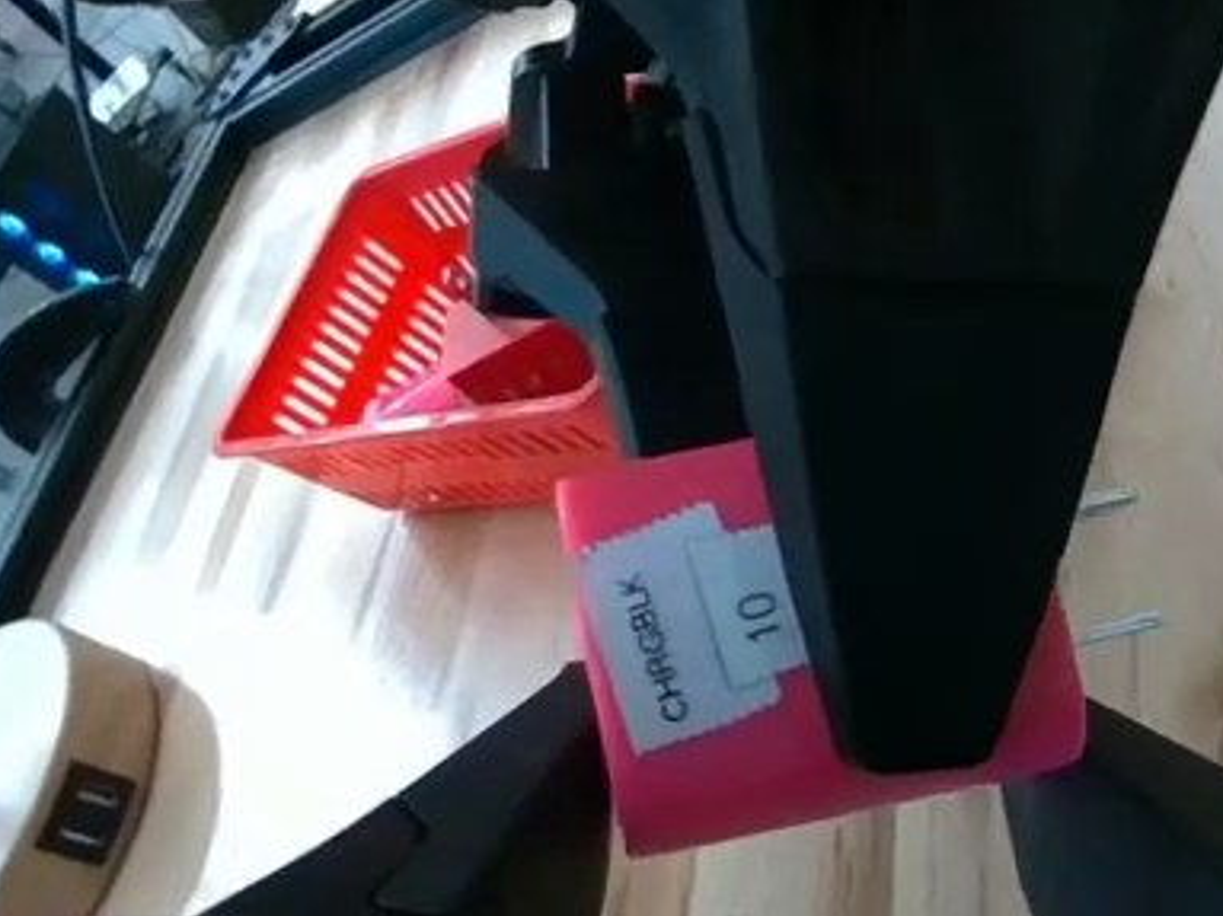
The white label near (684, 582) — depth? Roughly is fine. The white label near (684, 582) sits 3 inches from the camera.
